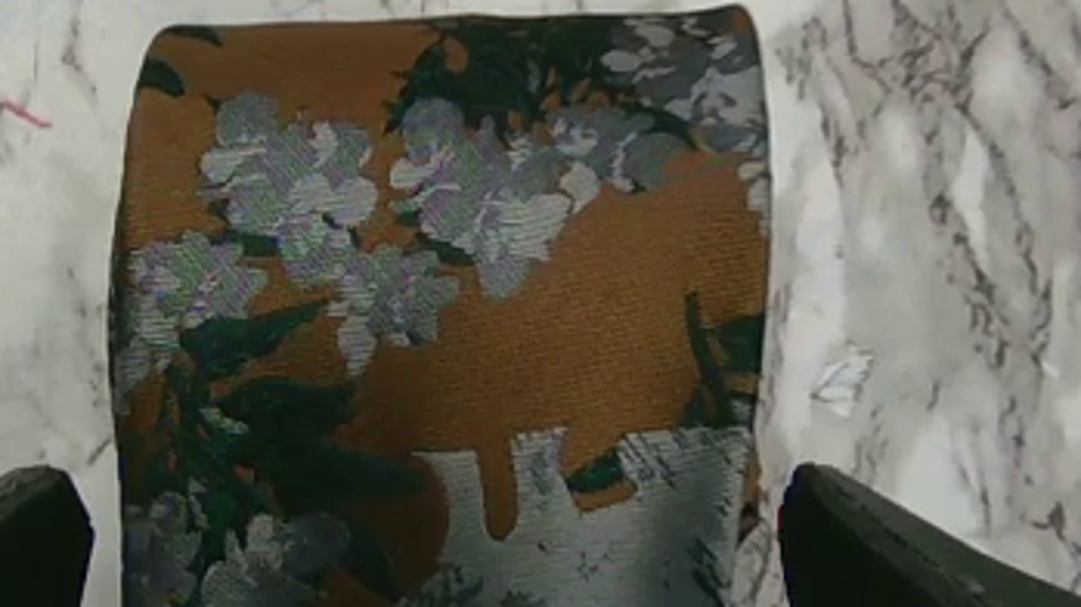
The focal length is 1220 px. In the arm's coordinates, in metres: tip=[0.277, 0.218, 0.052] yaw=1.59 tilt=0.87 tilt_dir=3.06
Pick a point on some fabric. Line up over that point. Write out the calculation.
Fabric: pixel (438, 267)
Where the gripper would land: (423, 499)
Offset right in the image ≈ 0.001 m
Offset up in the image ≈ 0.027 m
Image right, in the arm's axes = (cos(yaw), sin(yaw)) = (cos(1.59), sin(1.59)) = (-0.019, 1.000)
Image up, in the arm's axes = (-sin(yaw), cos(yaw)) = (-1.000, -0.019)
Move = offset right · image right + offset up · image up = 0.001 · (-0.019, 1.000) + 0.027 · (-1.000, -0.019) = (-0.027, 0.000) m
Target = tip + move = (0.277, 0.218) + (-0.027, 0.000) = (0.250, 0.218) m
Length of the move = √((-0.027)² + 0.000²) = 0.027 m
Lined up to begin with (within 0.02 m)? 0.027 ≥ 0.02, so no
